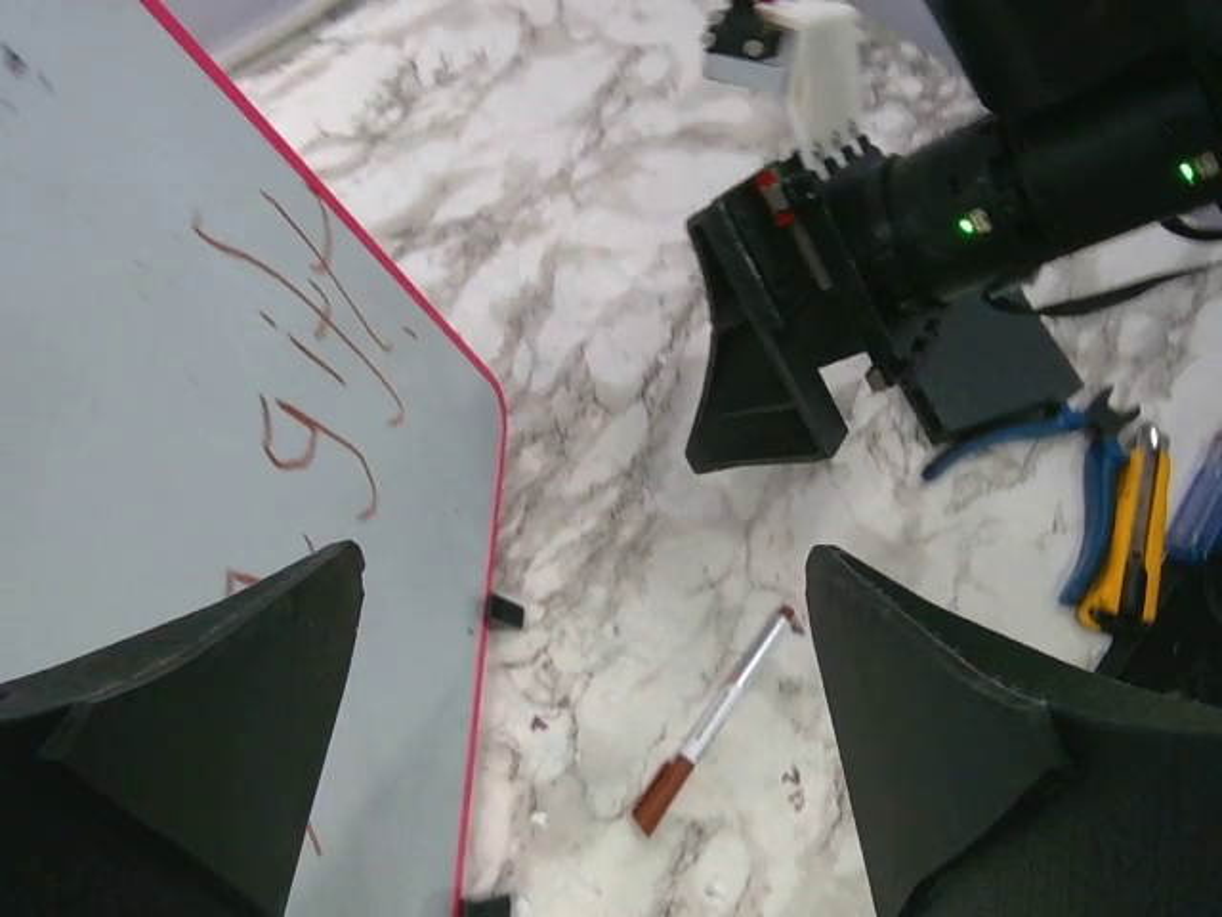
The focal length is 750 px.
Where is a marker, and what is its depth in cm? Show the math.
Pixel: (673, 774)
Edges: (637, 824), (794, 612)
Size in pixels = sqrt((794 - 637)^2 + (824 - 612)^2) = 264 px
True size ≈ 14.1 cm
Depth = focal length * true size / size in pixels = 750 * 14.1 / 264 = 40.1 cm
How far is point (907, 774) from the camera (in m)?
0.098
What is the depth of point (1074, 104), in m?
0.214
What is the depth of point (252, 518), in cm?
24.1
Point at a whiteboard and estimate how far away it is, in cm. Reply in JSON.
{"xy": [235, 396], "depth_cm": 23.7}
